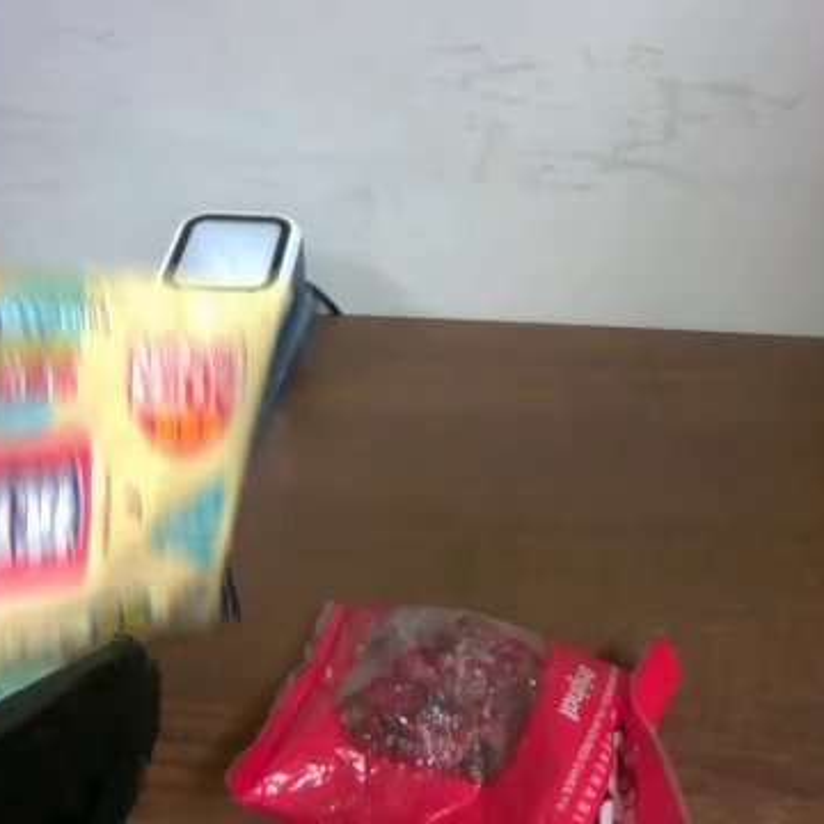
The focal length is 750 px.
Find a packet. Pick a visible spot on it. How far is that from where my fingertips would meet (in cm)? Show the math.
Where the fingertips would meet: pixel (509, 682), depth ≈ 9.5 cm
Packet: pixel (449, 722), depth ≈ 24.6 cm
Ahead = object depth − fingertip depth = 24.6 − 9.5 = 15.1 cm
Right of the fingertips ≈ -2.0 cm
Down from the fingertips ≈ 6.9 cm
Total distance = √(ahead² + right² + down²) = √(15.1² + (-2.0)² + 6.9²) = 16.7 cm
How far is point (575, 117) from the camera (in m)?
0.550
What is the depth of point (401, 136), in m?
0.557
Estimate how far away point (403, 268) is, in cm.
60.9
